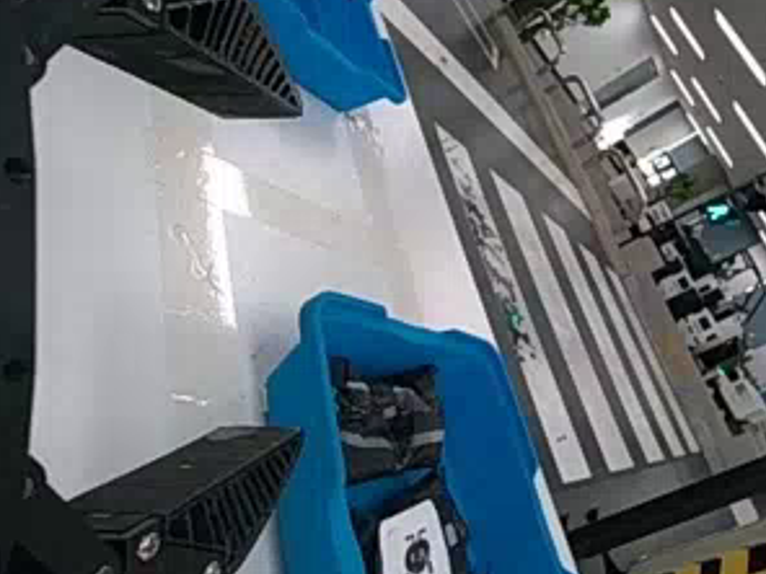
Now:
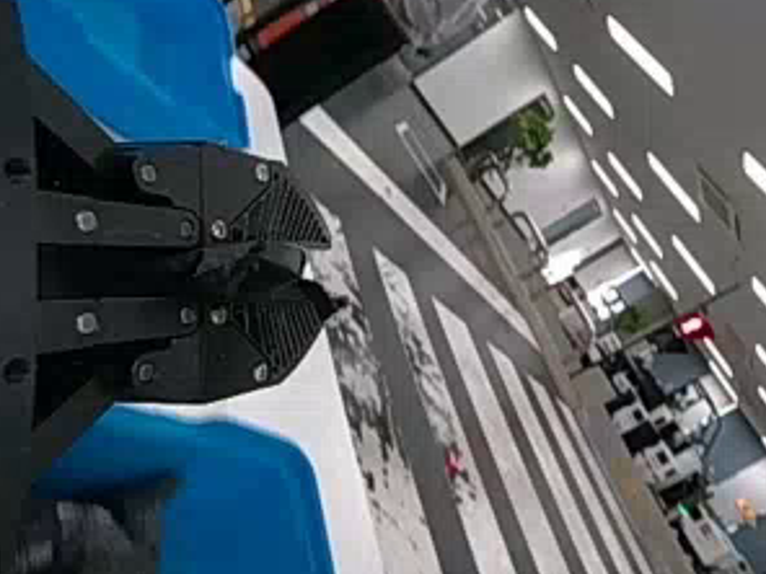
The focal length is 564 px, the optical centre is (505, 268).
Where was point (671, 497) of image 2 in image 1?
[710, 359]
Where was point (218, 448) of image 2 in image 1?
[454, 349]
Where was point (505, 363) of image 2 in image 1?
[559, 233]
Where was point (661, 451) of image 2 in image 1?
[703, 317]
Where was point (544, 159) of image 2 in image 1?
[601, 15]
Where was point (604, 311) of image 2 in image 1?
[654, 178]
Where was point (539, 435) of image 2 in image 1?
[590, 301]
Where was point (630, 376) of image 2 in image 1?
[678, 245]
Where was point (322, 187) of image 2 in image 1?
hidden
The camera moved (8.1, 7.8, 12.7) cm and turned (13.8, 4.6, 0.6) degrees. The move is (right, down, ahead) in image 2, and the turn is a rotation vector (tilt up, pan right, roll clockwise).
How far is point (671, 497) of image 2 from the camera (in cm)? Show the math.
Same point in image 1: (710, 359)
Lens distortion: small
With the camera's turn undone = (710, 359) rotated by (-13.8, -4.6, -0.6) degrees = (674, 500)
Disparity in x = 674 − 671 = 3 px, too small to triangulate
Estimated depth ≈ 898.1 cm
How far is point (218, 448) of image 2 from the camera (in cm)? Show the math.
Same point in image 1: (454, 349)
Lens distortion: small
With the camera's turn undone = (454, 349) rotated by (-13.8, -4.6, -0.6) degrees = (404, 498)
Disparity in x = 404 − 218 = 186 px
Pixels from centre = 404 − 505 = -101 px
Depth = (focal length × move right − pixels from centre × move ahead) / disparity = (564 × 8.1 − (-101) × 12.7) / 186 = (4568.4 − (-1282.7)) / 186 = 5851.1 / 186 = 31.5 cm
